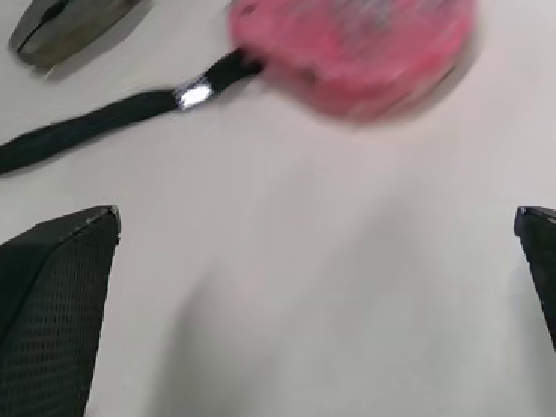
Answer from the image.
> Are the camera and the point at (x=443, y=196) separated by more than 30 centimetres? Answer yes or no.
no
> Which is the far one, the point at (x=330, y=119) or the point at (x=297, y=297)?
The point at (x=330, y=119), by depth.
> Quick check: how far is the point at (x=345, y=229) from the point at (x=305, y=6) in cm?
Around 6.2 centimetres.
